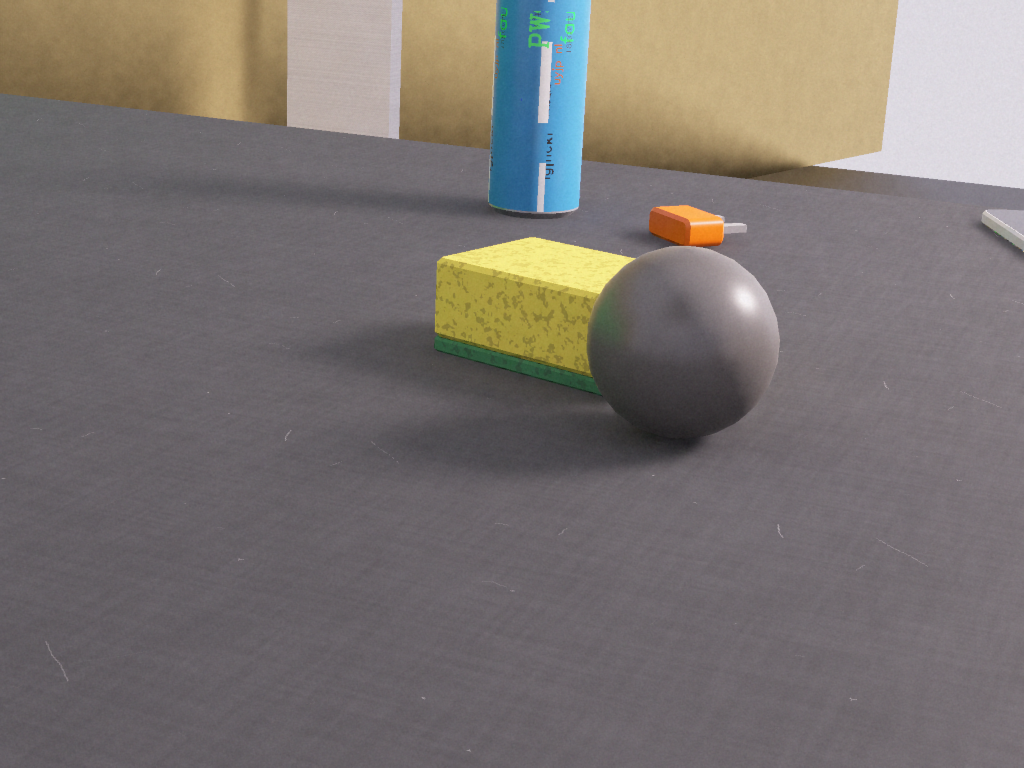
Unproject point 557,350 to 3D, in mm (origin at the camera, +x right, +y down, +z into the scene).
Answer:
(17, -13, 619)

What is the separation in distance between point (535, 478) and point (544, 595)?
9.0 centimetres

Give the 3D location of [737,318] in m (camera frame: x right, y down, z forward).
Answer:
(0.074, -0.022, 0.535)

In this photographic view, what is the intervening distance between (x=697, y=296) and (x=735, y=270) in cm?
2.2

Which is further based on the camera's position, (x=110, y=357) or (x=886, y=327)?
(x=886, y=327)

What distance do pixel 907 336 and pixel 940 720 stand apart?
35.7 centimetres

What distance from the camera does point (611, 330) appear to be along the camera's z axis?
544mm

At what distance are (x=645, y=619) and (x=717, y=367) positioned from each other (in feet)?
0.426

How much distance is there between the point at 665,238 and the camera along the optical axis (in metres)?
0.885

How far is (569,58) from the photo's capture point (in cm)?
90.2

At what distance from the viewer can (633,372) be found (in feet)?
1.767

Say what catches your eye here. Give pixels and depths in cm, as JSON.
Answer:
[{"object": "ball", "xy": [682, 342], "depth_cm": 53.1}]

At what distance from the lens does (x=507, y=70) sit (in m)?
0.906

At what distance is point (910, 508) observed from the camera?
514 mm

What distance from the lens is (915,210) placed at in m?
1.009

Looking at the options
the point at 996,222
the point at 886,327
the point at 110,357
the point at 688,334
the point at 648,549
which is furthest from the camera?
the point at 996,222

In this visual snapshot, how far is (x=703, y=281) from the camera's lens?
1.763ft

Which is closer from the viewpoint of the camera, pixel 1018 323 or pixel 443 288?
pixel 443 288
